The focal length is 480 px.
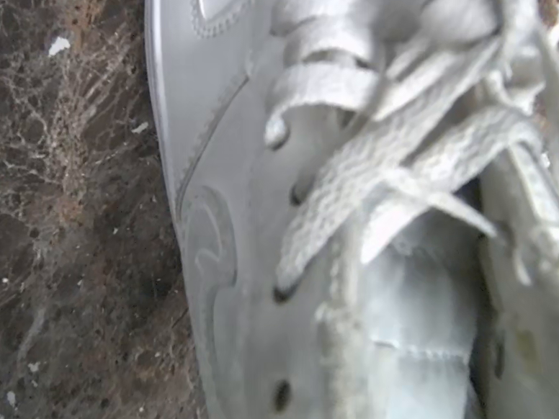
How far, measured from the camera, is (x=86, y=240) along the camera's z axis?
16.6cm

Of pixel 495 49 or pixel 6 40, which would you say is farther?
pixel 6 40

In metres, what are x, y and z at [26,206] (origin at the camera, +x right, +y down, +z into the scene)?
(-0.089, -0.001, 0.164)

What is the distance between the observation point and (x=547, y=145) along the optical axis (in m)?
0.07

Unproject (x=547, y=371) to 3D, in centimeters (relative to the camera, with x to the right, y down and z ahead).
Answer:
(3.7, 2.1, 7.0)

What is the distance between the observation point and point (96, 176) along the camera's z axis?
0.17 m

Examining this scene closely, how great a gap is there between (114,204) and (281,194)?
11.0 cm

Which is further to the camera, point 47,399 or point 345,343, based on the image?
point 47,399

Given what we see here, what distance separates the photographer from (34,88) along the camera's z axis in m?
0.17

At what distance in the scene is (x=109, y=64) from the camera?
0.17 meters

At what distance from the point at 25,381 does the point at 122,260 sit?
5.0cm

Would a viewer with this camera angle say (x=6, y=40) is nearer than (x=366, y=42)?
No

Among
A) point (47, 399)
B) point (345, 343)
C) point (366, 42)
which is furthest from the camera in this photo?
point (47, 399)

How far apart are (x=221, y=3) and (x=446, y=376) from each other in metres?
0.09

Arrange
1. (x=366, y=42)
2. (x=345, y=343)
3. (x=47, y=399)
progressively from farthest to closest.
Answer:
1. (x=47, y=399)
2. (x=366, y=42)
3. (x=345, y=343)

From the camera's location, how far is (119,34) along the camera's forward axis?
16.9cm

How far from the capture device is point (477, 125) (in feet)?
0.23

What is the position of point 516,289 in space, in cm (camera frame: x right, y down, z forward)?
(3.4, 1.1, 7.3)

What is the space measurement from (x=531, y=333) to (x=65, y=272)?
14.4 cm

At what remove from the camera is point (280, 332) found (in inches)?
2.54

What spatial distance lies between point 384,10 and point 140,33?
0.12m

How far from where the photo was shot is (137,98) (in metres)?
0.17
